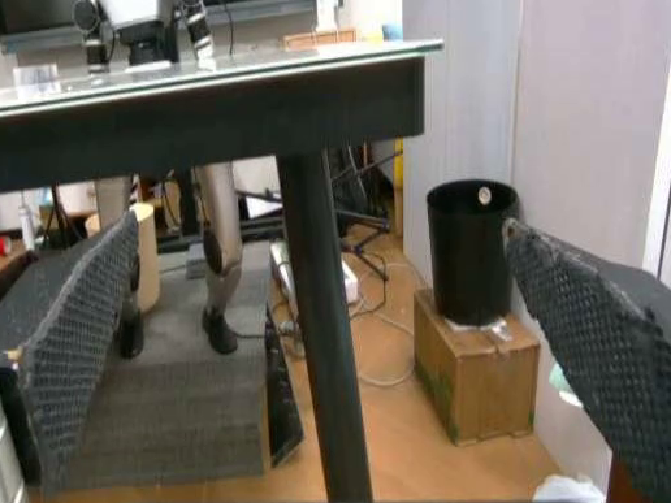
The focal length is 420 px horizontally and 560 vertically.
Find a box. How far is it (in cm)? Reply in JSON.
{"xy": [479, 377], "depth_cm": 99.4}
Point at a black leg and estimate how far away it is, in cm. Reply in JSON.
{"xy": [306, 173], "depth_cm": 34.5}
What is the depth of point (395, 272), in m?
1.80
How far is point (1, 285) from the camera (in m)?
1.26
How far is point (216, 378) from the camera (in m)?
1.17
